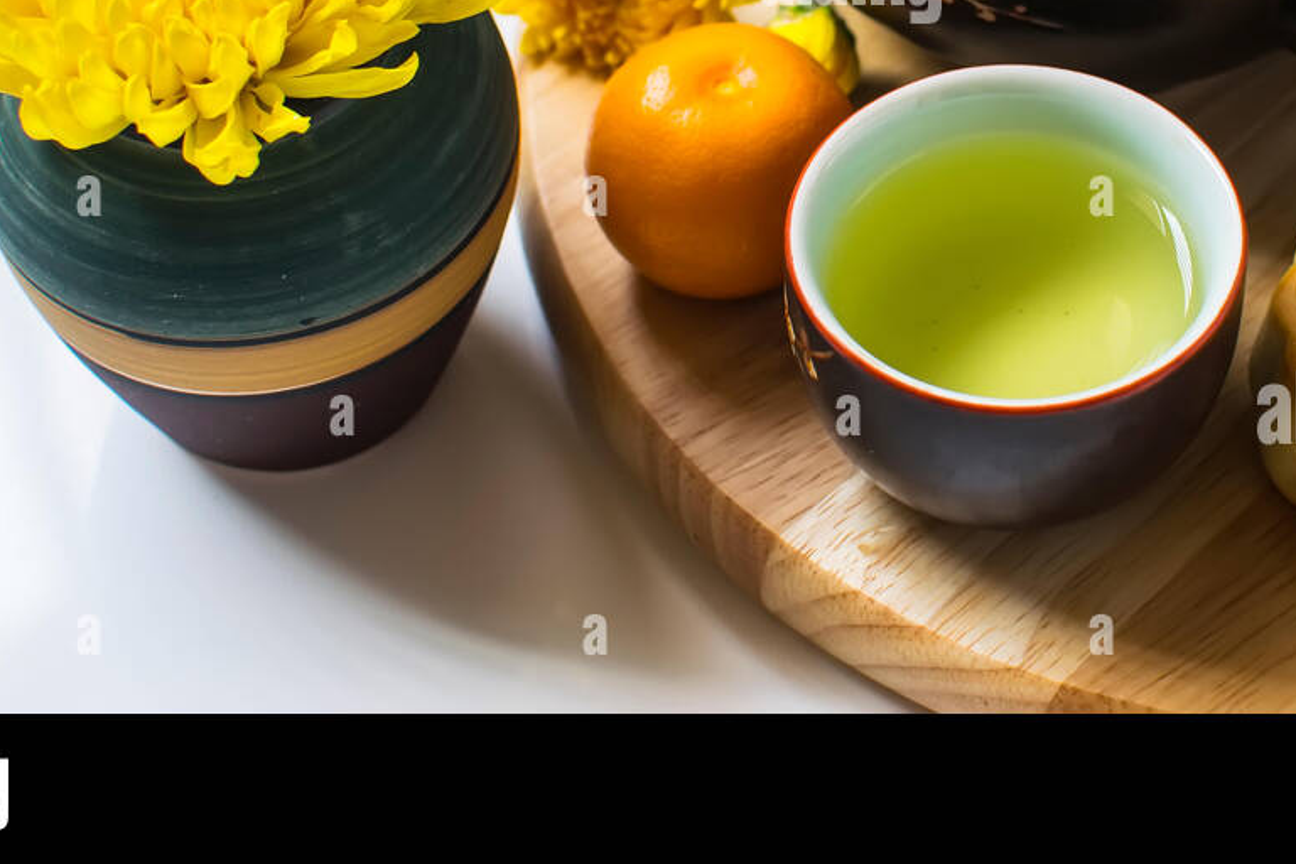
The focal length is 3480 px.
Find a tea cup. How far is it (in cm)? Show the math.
Pixel: (1016, 431)
Edge pixels: (972, 522), (1063, 70)
Span in the image = sqrt((1063 - 972)**2 + (522 - 70)**2) = 461 px
Actual span ~ 6.4 cm
Distance = focal length * actual span / span in the image = 3480 * 6.4 / 461 = 48.3 cm
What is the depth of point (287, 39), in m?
0.473
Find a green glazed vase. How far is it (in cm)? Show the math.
Pixel: (272, 259)
Edge pixels: (36, 302), (508, 206)
Span in the image = sqrt((508 - 36)**2 + (302 - 206)**2) = 482 px
Actual span ~ 6.8 cm
Distance = focal length * actual span / span in the image = 3480 * 6.8 / 482 = 49.1 cm
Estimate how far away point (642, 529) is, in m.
0.538
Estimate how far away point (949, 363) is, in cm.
49.1
